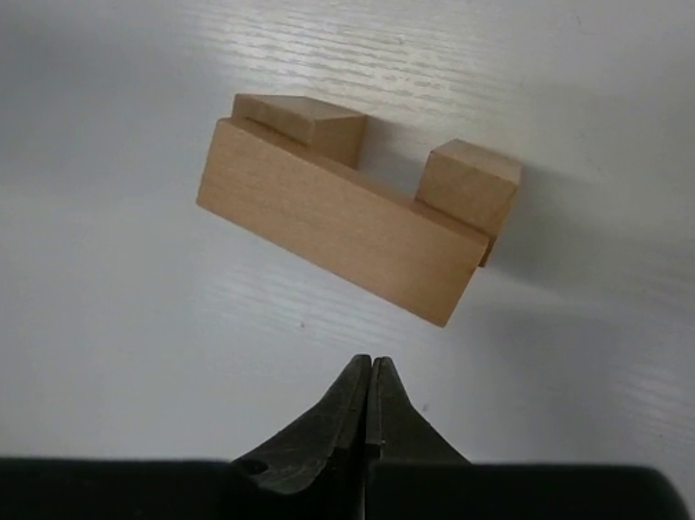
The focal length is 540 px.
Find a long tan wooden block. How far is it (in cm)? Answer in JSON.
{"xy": [416, 256], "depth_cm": 13.5}
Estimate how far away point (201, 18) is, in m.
0.189
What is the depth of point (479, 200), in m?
0.139
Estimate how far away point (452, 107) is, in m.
0.180
